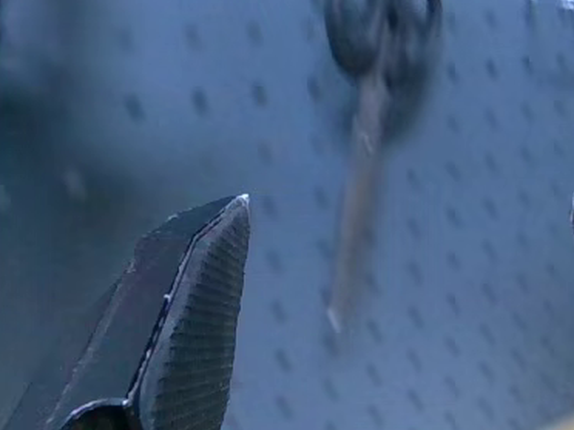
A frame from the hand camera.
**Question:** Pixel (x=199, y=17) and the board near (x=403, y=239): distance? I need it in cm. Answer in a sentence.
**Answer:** The straight-line distance between pixel (x=199, y=17) and the board near (x=403, y=239) is 14.2 centimeters.

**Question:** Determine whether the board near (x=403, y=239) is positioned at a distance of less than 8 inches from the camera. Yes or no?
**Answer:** no

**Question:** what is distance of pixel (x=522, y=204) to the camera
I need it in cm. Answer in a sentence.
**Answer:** From the lens, pixel (x=522, y=204) is about 32.2 centimeters away.

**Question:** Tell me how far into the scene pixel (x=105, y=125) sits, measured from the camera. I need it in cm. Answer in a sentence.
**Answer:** From the lens, pixel (x=105, y=125) is about 22.8 centimeters away.

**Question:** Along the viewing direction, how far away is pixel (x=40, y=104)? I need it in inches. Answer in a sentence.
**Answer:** The camera is separated from pixel (x=40, y=104) by 8.6 inches.

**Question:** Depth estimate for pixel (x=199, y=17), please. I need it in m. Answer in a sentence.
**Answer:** Pixel (x=199, y=17) sits 0.230 meters from the camera.

